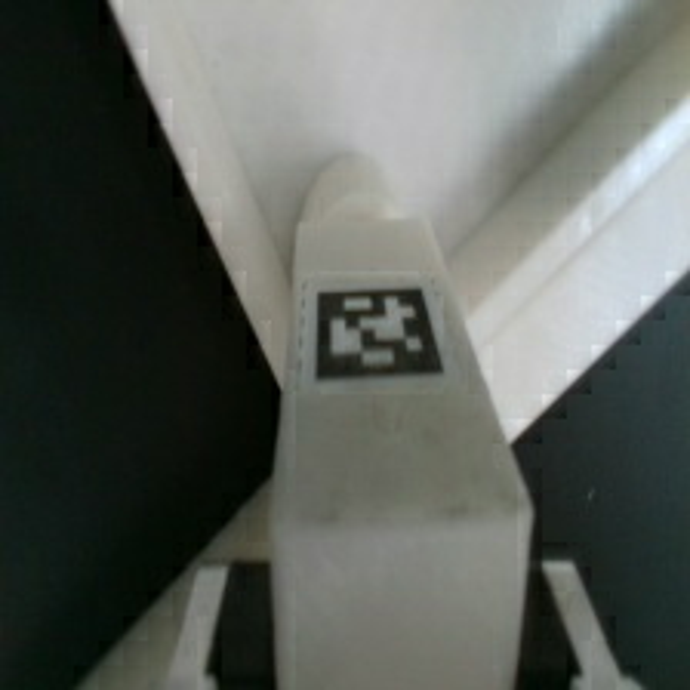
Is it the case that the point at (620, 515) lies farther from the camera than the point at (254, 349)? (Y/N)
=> Y
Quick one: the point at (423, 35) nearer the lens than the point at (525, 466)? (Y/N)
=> Y
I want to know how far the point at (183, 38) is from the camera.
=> 12.6 centimetres
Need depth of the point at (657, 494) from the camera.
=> 18.9 centimetres
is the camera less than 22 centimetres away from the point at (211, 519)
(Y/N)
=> Y
